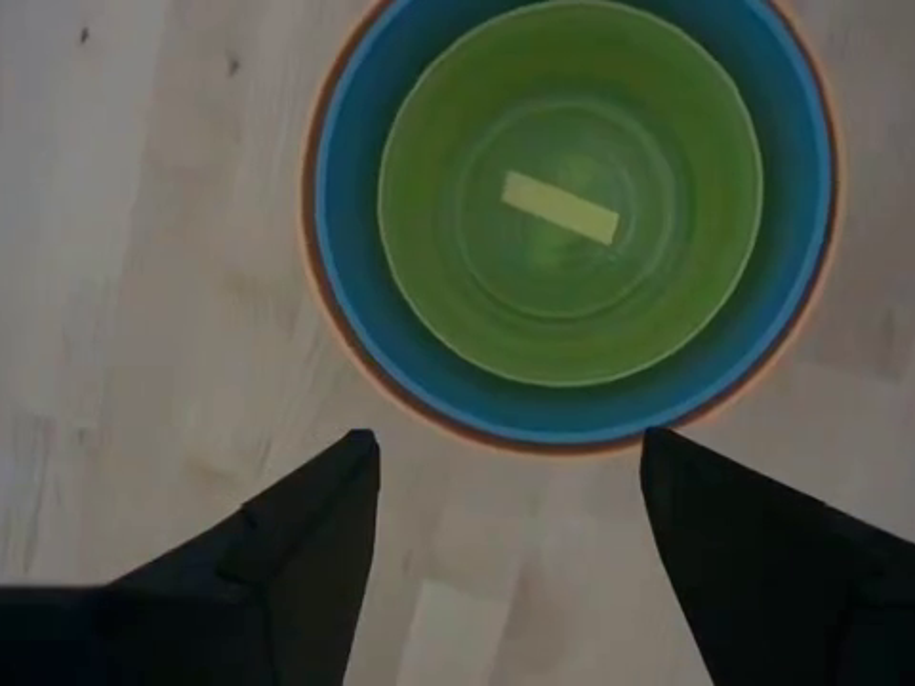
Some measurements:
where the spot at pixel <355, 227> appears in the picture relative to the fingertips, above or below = above
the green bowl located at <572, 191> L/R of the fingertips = right
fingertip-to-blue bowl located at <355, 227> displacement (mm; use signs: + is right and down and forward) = [-44, -25, +100]
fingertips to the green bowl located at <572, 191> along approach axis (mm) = 157
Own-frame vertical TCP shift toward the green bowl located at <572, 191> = up
